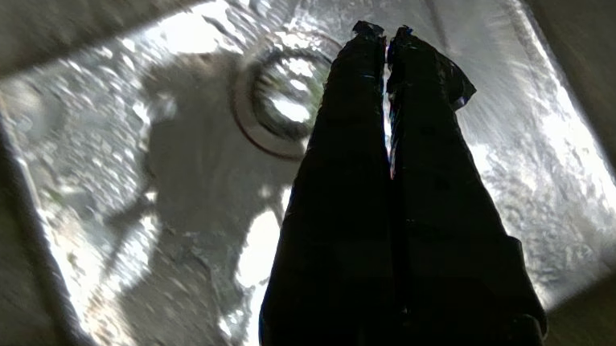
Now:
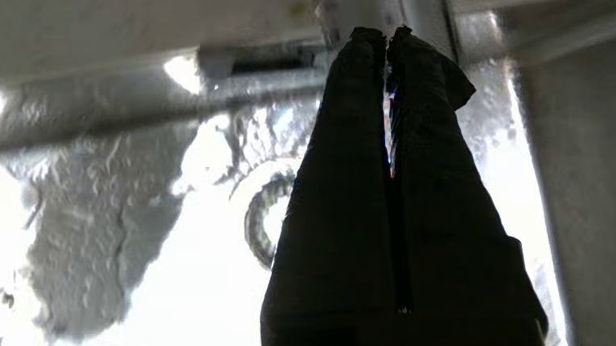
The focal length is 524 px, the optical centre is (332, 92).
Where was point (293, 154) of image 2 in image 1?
[283, 31]
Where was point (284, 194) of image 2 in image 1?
[279, 65]
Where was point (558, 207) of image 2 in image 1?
[545, 19]
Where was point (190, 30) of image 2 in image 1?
out of view
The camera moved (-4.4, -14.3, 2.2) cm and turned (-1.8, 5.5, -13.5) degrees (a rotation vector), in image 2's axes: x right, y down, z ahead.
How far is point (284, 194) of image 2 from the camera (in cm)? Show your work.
Same point in image 1: (279, 65)
Lens distortion: small
Corrected for the turn = (279, 65) rotated by (1.8, -5.5, 13.5) degrees = (238, 30)
Disparity in y = 30 - 194 = -164 px
Pixels from centre = 30 - 92 = -62 px
Depth = (focal length · move down - pixels from centre · move ahead) / disparity = (524 · (-14.3) - (-62) · 2.2) / (-164) = (-7493.2 - (-136.4)) / (-164) = -7356.8 / (-164) = 44.9 cm
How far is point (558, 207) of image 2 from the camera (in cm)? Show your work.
Same point in image 1: (545, 19)
Lens distortion: small
Corrected for the turn = (545, 19) rotated by (1.8, -5.5, 13.5) degrees = (502, 50)
Disparity in y = 50 - 207 = -157 px
Pixels from centre = 50 - 92 = -42 px
Depth = (focal length · move down - pixels from centre · move ahead) / disparity = (524 · (-14.3) - (-42) · 2.2) / (-157) = (-7493.2 - (-92.4)) / (-157) = -7400.8 / (-157) = 47.1 cm
